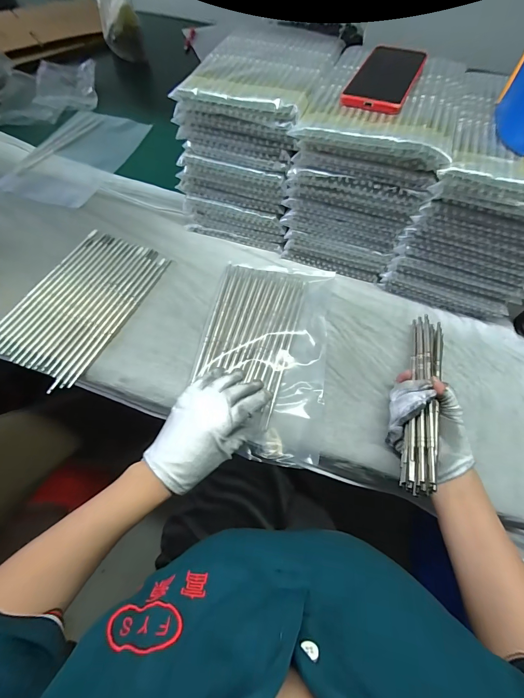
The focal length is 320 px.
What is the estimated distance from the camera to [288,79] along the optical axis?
44.6cm

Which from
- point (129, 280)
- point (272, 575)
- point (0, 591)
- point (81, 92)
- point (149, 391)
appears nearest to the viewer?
point (272, 575)

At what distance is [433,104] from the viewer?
1.342 feet

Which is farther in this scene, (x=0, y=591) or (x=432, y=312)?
(x=432, y=312)

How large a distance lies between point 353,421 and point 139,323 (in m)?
0.341

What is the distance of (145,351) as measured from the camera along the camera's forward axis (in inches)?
18.36

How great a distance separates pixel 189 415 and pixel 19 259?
45.3 centimetres

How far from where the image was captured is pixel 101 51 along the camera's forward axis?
94.5cm

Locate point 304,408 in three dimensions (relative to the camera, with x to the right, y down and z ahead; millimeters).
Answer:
(56, 78, 426)

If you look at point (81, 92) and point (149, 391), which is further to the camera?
point (81, 92)

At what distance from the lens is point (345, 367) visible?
0.471m

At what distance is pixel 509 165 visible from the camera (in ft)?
1.177

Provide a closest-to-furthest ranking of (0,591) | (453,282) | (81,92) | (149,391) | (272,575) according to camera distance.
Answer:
(272,575), (0,591), (149,391), (453,282), (81,92)

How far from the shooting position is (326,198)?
469 mm

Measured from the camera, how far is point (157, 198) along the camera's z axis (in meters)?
0.653

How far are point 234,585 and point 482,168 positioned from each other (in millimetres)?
466

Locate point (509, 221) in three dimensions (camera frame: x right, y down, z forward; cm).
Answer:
(29.7, -15.4, 38.8)

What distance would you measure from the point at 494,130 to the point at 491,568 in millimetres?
489

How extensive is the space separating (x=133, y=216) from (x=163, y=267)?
0.497 feet

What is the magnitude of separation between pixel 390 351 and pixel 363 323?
0.063 metres

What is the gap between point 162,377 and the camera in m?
0.444

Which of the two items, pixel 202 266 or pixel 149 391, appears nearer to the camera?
pixel 149 391

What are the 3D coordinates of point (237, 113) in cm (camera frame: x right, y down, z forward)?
(-3.2, -31.2, 42.8)
